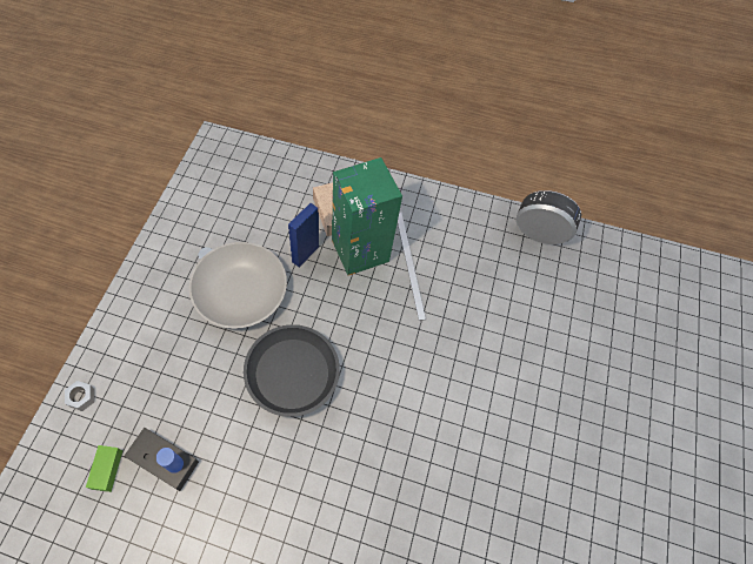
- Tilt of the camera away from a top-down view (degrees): 28°
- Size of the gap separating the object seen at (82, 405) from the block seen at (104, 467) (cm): 6 centimetres
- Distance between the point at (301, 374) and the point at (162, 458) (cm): 21 centimetres
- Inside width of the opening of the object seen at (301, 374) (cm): 12 centimetres
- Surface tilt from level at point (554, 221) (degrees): 90°
